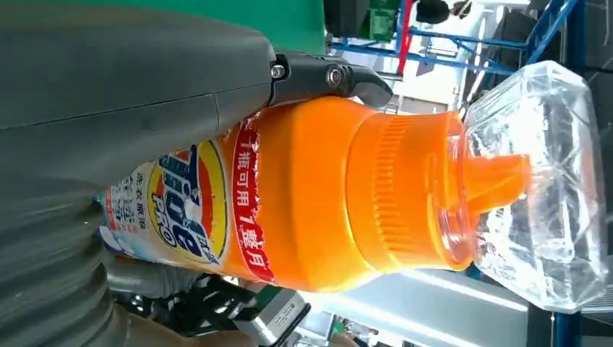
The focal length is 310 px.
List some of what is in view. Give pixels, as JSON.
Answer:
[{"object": "bottle", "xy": [303, 196]}]

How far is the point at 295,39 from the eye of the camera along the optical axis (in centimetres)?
73.7
